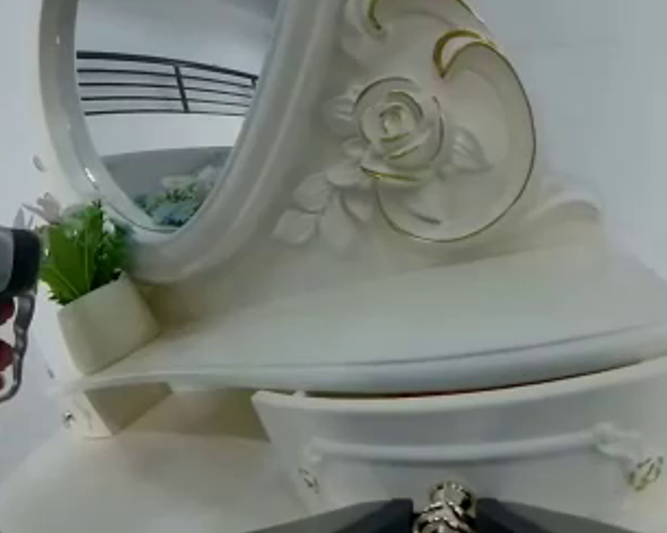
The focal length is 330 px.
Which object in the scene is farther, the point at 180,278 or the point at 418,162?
the point at 180,278

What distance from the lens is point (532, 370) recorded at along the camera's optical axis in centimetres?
8.6

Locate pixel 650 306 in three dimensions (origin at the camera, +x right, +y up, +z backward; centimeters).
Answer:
(10.7, -0.9, -7.9)

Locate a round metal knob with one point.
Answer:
(445, 520)

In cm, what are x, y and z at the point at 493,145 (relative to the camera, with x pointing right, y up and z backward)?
(9.2, 7.8, -18.6)

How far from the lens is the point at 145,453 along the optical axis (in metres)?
0.334

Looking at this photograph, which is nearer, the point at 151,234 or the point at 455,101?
the point at 455,101

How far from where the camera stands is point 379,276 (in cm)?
26.0

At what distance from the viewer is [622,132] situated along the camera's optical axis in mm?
152

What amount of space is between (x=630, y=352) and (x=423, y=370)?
0.229ft

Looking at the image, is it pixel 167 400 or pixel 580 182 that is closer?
pixel 580 182

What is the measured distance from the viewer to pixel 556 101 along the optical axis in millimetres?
168

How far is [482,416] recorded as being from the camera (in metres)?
0.096

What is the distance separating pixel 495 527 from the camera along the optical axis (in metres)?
0.067

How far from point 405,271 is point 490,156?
0.337 ft

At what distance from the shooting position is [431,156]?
198 mm

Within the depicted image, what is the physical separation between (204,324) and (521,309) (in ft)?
1.062

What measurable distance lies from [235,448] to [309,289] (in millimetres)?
159
